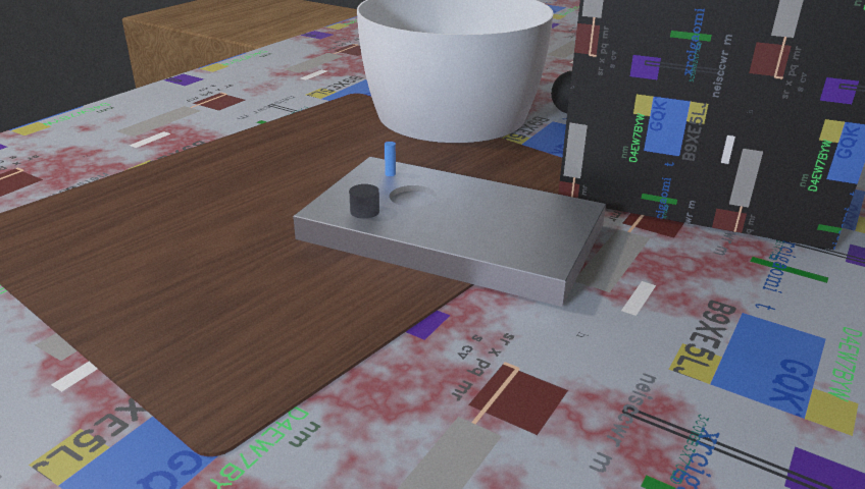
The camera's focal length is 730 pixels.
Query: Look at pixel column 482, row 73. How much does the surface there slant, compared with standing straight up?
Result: 7 degrees.
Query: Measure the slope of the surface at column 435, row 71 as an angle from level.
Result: 84 degrees.
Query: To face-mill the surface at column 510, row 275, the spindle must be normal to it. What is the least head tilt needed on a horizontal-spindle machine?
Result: 0 degrees.
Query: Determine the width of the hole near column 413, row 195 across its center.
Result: 3.3 centimetres.
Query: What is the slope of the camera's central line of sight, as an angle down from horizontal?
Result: 31 degrees.
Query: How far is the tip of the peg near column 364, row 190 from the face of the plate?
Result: 1.5 centimetres.
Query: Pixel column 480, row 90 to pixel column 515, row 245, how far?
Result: 19.1 centimetres.
